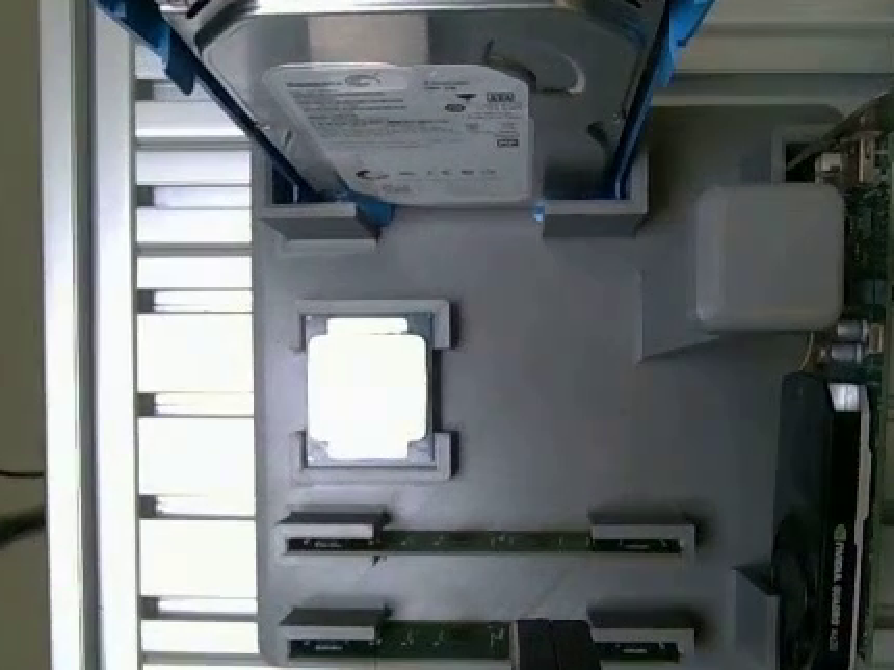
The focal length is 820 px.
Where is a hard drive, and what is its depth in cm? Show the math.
Location: (414, 109)
Opposite edges: (214, 77), (648, 69)
Apparent size = √((648 - 214)² + (77 - 69)²) = 434 px
Real size ≈ 9.9 cm
Depth = focal length · real size / apparent size = 820 · 9.9 / 434 = 18.7 cm
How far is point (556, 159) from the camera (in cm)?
24.3
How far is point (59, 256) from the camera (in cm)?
31.1
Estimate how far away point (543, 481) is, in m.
0.30
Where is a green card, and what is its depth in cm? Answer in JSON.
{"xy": [840, 525], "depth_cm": 22.7}
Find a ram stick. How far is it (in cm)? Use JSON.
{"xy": [427, 641], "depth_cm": 29.3}
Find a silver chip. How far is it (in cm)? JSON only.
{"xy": [373, 390], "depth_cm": 29.0}
